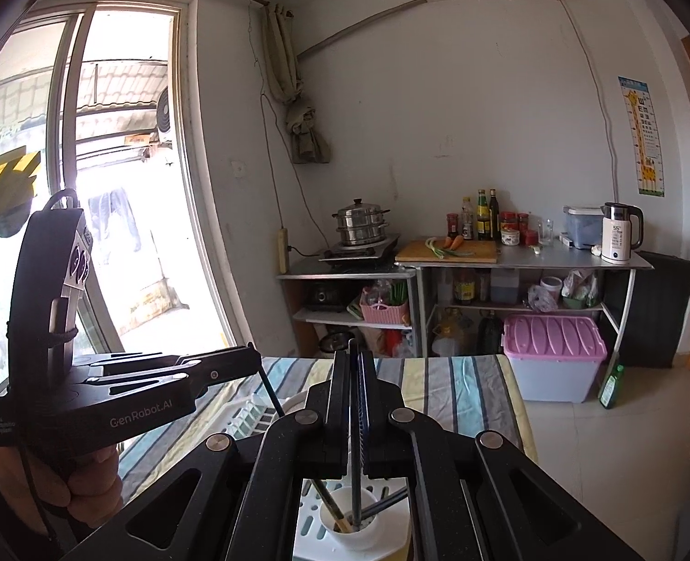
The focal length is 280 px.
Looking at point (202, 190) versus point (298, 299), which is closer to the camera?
point (202, 190)

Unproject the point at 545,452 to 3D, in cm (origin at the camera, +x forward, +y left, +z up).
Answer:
(80.1, -84.3, -71.9)

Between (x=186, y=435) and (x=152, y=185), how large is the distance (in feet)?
9.751

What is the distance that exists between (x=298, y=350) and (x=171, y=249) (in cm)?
221.5

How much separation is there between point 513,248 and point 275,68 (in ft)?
5.210

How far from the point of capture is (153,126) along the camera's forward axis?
7.111ft

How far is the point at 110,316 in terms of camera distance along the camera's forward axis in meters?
0.789

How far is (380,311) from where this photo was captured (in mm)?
1301

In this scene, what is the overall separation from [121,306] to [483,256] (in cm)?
363.5

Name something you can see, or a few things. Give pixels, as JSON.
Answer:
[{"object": "utensil cup", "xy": [352, 540]}]

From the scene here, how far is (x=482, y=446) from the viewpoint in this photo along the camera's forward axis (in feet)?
0.193

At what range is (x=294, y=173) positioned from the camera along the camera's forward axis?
61.73 inches

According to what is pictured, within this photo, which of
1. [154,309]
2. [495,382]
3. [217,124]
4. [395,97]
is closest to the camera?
[495,382]

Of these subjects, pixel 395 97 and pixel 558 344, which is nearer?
pixel 558 344

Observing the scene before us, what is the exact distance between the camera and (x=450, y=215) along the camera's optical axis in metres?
1.420

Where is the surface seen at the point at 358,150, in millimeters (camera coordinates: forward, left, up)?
(1542, -74, 762)

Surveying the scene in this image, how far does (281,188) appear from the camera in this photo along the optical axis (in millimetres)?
1481

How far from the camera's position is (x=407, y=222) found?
1.560 m
